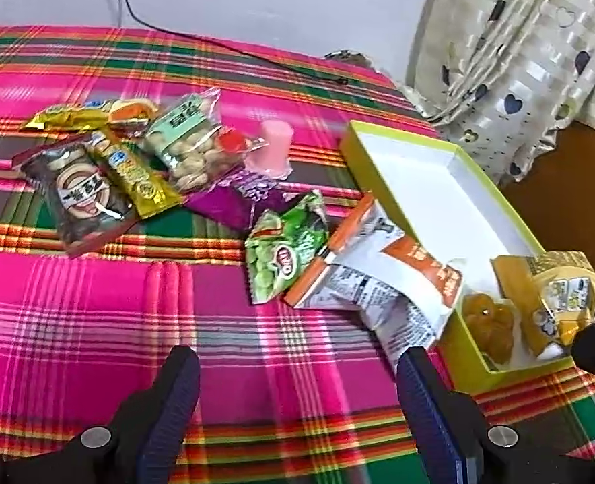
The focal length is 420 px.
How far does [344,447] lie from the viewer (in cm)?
19.5

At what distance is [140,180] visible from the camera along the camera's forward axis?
0.258 m

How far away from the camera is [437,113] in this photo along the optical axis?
2.904 ft

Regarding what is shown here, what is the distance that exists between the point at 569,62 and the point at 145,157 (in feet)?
3.204

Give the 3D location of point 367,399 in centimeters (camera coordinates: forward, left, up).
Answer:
(22.0, -4.0, -8.9)

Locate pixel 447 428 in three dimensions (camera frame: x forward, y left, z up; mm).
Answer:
(78, -32, -40)

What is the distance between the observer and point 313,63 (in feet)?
2.075

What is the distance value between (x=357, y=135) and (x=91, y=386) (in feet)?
1.004

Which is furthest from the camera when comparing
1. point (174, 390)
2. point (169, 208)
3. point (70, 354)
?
point (169, 208)

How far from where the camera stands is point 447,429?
0.254ft

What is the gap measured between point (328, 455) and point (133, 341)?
0.386ft

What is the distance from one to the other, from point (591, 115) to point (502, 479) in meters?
1.119

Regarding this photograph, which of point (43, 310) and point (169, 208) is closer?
point (43, 310)

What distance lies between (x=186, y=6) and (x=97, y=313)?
2.430ft

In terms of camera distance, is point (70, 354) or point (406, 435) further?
point (406, 435)

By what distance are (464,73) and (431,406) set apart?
3.003 ft

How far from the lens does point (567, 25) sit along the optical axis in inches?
27.84

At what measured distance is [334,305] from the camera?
24.3 centimetres

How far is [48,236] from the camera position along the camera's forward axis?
0.232 meters

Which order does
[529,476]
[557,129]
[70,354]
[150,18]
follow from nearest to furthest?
[529,476]
[70,354]
[150,18]
[557,129]

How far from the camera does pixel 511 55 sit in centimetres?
77.4

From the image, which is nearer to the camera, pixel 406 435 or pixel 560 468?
pixel 560 468

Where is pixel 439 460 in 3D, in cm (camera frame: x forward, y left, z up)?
(7.7, -3.1, -4.7)
